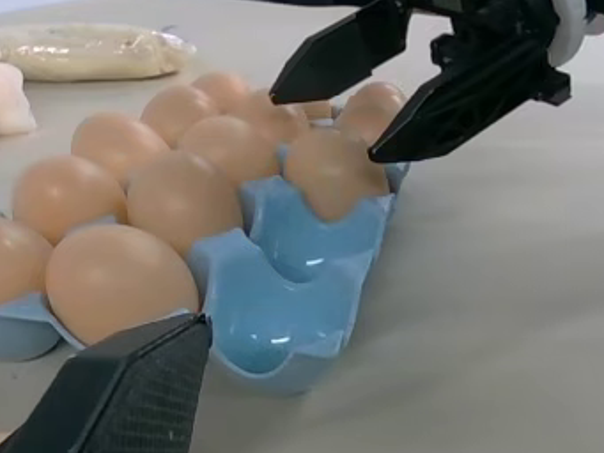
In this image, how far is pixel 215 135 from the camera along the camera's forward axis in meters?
0.284

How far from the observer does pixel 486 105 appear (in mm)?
267

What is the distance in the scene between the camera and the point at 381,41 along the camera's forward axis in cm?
31.8

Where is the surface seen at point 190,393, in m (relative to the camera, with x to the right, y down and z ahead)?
(-0.015, 0.023, 0.097)

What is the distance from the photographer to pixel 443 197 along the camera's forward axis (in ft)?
1.154

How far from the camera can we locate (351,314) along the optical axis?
0.210m

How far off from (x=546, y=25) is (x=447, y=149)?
5.9cm

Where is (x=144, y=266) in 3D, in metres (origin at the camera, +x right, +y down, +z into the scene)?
(-0.045, 0.012, 0.210)

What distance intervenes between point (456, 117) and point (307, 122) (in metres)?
0.092

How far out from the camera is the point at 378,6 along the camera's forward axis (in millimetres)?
312

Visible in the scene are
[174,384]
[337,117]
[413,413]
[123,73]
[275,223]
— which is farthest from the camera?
[123,73]

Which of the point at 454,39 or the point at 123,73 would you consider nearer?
the point at 454,39

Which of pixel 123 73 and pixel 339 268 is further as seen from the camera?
pixel 123 73

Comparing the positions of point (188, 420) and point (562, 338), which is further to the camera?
point (562, 338)

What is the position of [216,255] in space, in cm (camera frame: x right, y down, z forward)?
(-2.7, 1.0, 22.9)

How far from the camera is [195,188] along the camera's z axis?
24.7 centimetres

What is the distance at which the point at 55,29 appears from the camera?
58.2 cm

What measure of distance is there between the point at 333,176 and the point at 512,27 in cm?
8.7

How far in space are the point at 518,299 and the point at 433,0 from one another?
12.6 cm

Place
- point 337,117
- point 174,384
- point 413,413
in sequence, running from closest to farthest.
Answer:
point 174,384
point 413,413
point 337,117

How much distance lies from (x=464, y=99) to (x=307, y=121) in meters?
0.096

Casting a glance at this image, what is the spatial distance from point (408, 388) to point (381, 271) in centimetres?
8.1

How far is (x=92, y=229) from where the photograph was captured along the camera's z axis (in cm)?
21.7
